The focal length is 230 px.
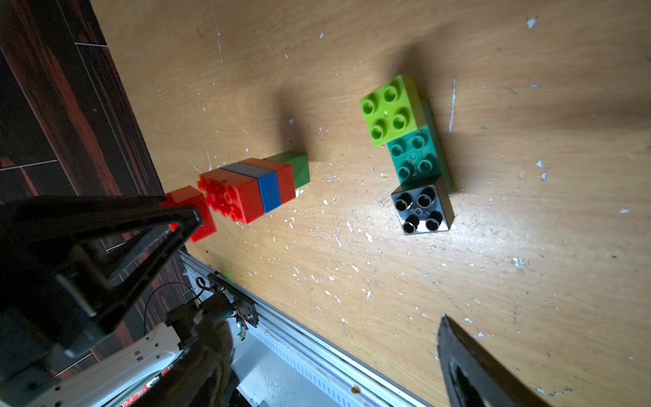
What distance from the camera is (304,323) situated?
390 mm

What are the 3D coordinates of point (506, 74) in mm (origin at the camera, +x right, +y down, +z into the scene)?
(103, -69, 132)

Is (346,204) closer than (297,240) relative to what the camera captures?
Yes

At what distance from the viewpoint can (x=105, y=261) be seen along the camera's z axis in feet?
0.46

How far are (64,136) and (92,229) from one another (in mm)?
716

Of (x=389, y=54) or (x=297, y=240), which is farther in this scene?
(x=297, y=240)

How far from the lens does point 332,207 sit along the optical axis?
0.25 meters

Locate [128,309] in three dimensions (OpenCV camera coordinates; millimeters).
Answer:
(-118, 59, 133)

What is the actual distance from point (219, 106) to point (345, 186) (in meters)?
0.22

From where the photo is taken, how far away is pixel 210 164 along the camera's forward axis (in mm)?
399

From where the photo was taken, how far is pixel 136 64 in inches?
17.78

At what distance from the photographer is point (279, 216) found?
32.4 centimetres

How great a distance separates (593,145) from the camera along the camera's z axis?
121 mm

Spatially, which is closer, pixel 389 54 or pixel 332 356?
pixel 389 54

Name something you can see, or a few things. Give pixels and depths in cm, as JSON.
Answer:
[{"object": "teal bar", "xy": [419, 154], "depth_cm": 15.8}, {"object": "black brick", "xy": [421, 210], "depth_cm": 15.1}, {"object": "lime brick", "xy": [390, 109], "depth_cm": 14.1}]

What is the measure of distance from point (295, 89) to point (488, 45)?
0.16 m

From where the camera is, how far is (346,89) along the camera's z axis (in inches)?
7.70

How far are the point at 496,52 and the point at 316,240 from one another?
0.23 meters
